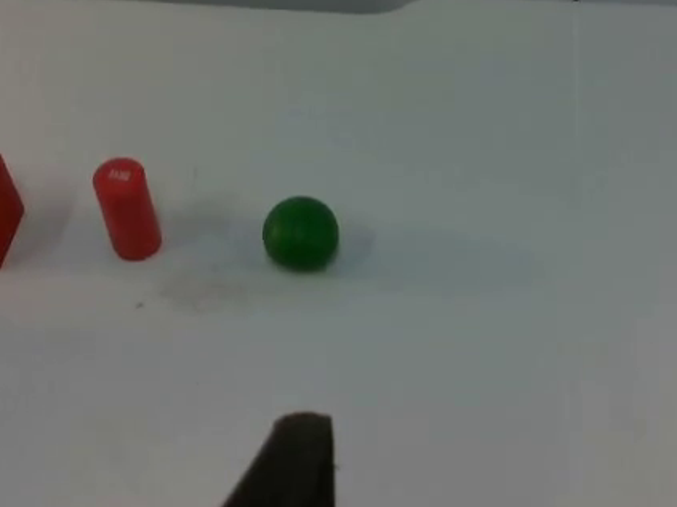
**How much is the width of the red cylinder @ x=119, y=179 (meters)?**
0.027

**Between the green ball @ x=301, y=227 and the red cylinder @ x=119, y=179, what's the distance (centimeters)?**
10.4

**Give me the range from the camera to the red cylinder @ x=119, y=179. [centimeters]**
54.1

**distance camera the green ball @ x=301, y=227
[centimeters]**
55.1

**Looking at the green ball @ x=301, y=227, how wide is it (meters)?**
0.043

